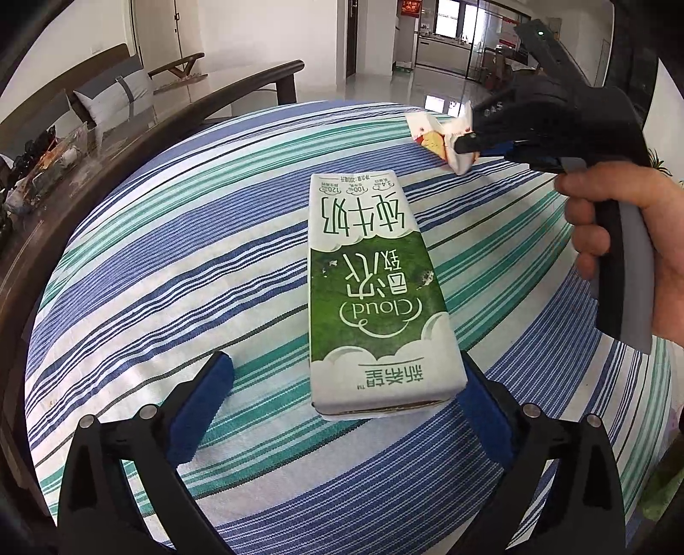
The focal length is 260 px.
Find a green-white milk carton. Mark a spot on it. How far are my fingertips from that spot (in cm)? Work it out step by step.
Where the fingertips would meet: at (341, 354), depth ≈ 13.1 cm
Green-white milk carton: at (383, 346), depth ≈ 7.8 cm
Forward = object depth - fingertip depth = 7.8 - 13.1 = -5.3 cm
Right of the fingertips ≈ 1.3 cm
Down from the fingertips ≈ -1.6 cm
Straight-line distance = √(forward² + right² + down²) = √((-5.3)² + 1.3² + (-1.6)²) = 5.7 cm
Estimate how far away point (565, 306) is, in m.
0.13
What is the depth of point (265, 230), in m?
0.16
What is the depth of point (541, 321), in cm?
12.6
